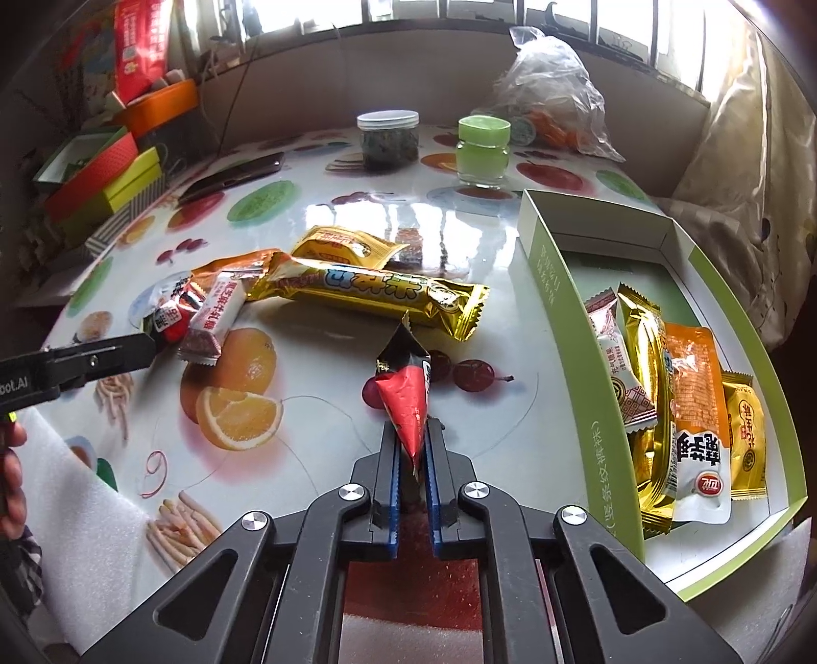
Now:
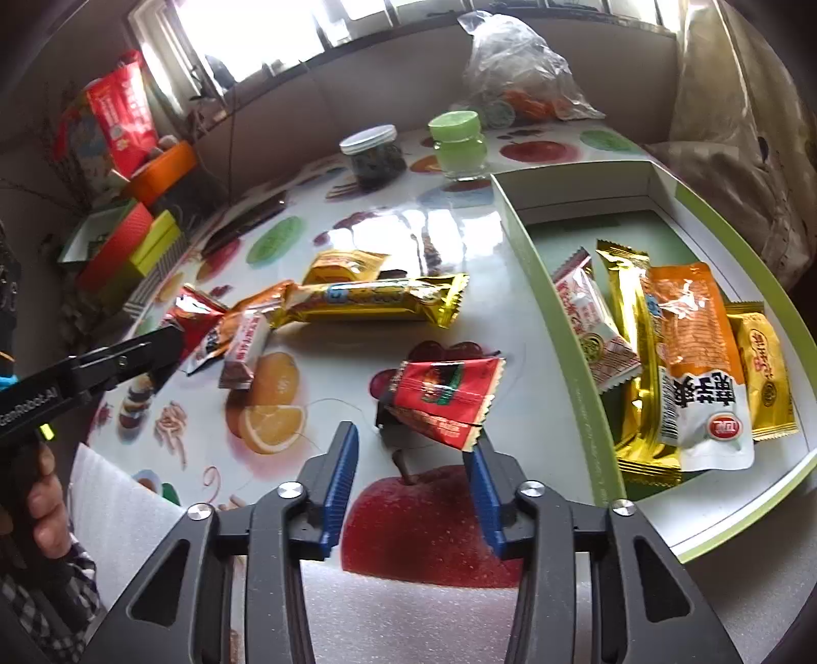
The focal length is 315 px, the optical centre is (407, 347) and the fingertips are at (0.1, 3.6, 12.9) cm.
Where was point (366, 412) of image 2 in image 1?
[357, 421]
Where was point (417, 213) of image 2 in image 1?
[429, 209]
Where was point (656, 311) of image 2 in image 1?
[670, 368]
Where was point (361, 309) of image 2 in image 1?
[364, 299]
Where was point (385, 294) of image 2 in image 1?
[398, 289]
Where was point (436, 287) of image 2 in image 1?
[454, 294]
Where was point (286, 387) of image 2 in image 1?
[258, 373]
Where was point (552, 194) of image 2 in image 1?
[579, 226]
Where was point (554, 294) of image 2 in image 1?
[591, 333]
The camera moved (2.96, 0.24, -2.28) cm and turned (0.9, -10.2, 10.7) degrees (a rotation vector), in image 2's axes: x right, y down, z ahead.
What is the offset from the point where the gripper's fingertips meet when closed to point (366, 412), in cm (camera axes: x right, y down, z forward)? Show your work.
Same point in image 1: (357, 421)
Lens distortion: small
With the camera's turn undone = (357, 421) rotated by (-0.9, 10.2, -10.7) degrees = (428, 428)
Shift in x = 428 - 366 = 62 px
Pixels from centre = 428 - 407 = 21 px
Depth = (focal length · move right - pixels from centre · move ahead) / shift = (315 · 2.96 - 21 · (-2.28)) / 62 = (932.4 - (-47.88)) / 62 = 980.28 / 62 = 15.8 cm
Right of the camera = (x - centre x) · depth / focal length = (366 - 407) · 15.8 / 315 = -2.1 cm
Down from the camera = (y - centre y) · depth / focal length = (412 - 347) · 15.8 / 315 = 3.3 cm
Offset = (right, down, depth) - fingertips = (-2.1, 3.3, 15.8) - (0.1, 3.6, 12.9) = (-2.2, -0.3, 2.9) cm
Between the fingers? no
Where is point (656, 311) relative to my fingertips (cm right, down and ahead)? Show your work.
Same point in image 1: (670, 368)
Lens distortion: too large to triangulate
Estimated depth ≈ 11.1 cm
Right of the camera ≈ 11.5 cm
Down from the camera ≈ -1.7 cm
Offset = (right, down, depth) - fingertips = (11.5, -1.7, 11.1) - (0.1, 3.6, 12.9) = (11.4, -5.3, -1.8) cm
Between the fingers? no
